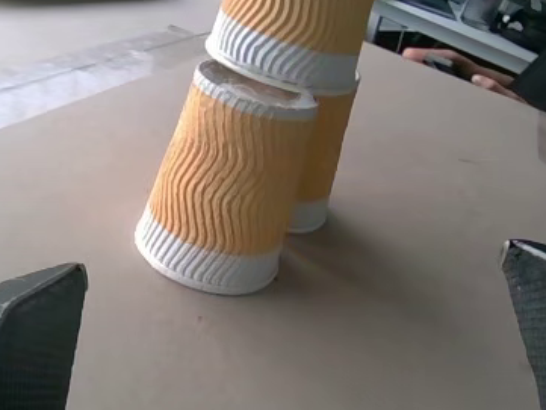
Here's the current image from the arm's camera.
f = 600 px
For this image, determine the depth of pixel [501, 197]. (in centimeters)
I'd say 47.3 centimeters.
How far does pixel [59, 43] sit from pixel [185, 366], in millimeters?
~347 millimeters
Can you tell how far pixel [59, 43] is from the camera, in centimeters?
Estimated at 47.7 centimeters.
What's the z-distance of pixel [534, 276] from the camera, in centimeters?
9.4 centimeters.
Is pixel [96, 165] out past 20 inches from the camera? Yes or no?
No.
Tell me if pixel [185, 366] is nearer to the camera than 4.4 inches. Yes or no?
No.
